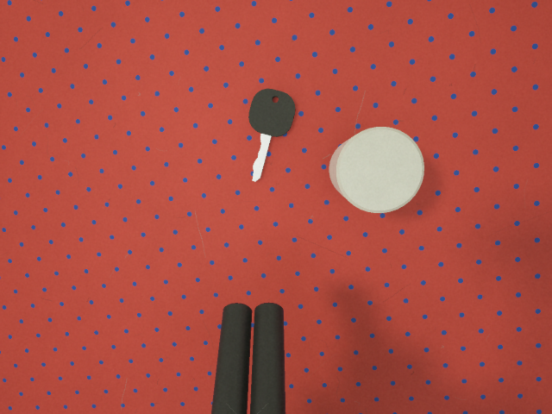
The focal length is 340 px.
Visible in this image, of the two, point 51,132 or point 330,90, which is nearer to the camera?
point 330,90

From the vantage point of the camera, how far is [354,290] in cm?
22.3

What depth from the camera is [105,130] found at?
226mm

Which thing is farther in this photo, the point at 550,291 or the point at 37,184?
the point at 37,184

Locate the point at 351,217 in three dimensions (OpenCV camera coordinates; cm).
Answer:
(4.8, 0.7, 21.8)

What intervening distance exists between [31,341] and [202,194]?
170 millimetres

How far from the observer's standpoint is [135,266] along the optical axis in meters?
0.236

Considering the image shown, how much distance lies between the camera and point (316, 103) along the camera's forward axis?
0.694 ft

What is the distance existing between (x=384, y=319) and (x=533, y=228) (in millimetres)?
106

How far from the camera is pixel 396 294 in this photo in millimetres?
221

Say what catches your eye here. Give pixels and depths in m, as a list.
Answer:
- cylinder (378, 169): 0.154 m
- key (270, 121): 0.212 m

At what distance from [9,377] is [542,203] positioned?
15.12 inches

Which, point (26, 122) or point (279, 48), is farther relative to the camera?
point (26, 122)

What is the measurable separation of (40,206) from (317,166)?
0.192m

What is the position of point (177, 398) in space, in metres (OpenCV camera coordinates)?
(-0.070, 0.136, 0.245)

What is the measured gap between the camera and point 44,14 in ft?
0.725

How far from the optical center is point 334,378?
9.14 inches

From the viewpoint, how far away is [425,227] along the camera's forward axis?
0.214 m
